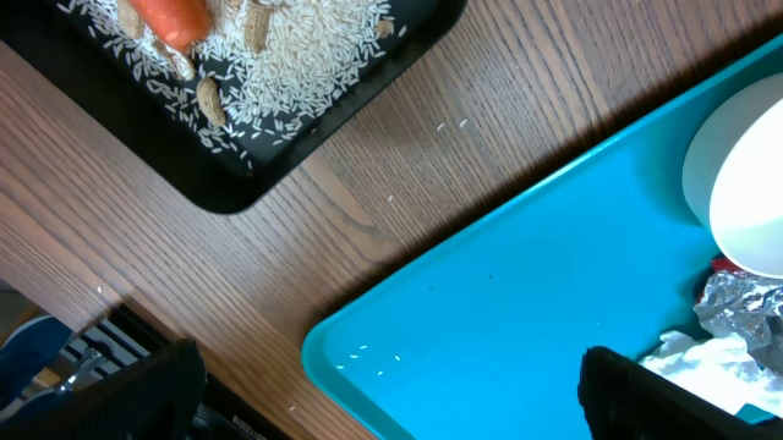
Prompt: Which way should the black tray at pixel (x=44, y=32) slide to reach the farther side edge of the photo, left or right?
Response: Right

Prompt: If this photo were flipped horizontally, which side would the teal tray at pixel (x=569, y=275) be on, left or right?
Response: Left

